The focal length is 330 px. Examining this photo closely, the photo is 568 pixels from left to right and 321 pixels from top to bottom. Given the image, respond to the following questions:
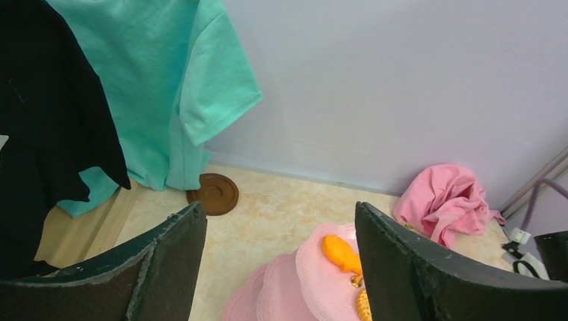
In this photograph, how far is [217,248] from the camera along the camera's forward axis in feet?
1.95

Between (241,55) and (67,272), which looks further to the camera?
(241,55)

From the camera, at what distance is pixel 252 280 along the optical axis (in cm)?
56.2

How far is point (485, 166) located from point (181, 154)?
29.06 inches

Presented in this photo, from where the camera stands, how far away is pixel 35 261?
0.49 m

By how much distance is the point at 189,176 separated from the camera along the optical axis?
61.0 cm

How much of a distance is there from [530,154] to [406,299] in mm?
911

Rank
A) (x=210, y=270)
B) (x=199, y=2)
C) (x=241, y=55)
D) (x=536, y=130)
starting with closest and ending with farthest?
(x=199, y=2) < (x=241, y=55) < (x=210, y=270) < (x=536, y=130)

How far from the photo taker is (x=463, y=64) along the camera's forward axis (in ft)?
2.13

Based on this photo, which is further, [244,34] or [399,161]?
[399,161]

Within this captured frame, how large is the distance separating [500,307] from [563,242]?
0.42 meters

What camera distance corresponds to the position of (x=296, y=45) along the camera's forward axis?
2.041 ft

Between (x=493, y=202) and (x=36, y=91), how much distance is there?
1.05m

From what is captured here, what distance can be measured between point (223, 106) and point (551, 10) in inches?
24.02

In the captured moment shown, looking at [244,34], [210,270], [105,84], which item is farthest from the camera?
[244,34]

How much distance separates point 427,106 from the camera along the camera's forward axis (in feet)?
2.32

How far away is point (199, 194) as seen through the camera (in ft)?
2.20

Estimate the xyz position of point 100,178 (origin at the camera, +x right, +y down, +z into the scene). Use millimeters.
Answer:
(-335, 32, 581)

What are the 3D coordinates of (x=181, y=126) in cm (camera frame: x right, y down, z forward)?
(-15.8, -5.3, 50.0)

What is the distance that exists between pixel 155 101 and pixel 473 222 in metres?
0.71

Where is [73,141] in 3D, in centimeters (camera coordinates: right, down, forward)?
(-29.1, -2.6, 43.9)

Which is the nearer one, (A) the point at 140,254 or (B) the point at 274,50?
(A) the point at 140,254

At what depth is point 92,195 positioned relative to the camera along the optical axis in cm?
57.4
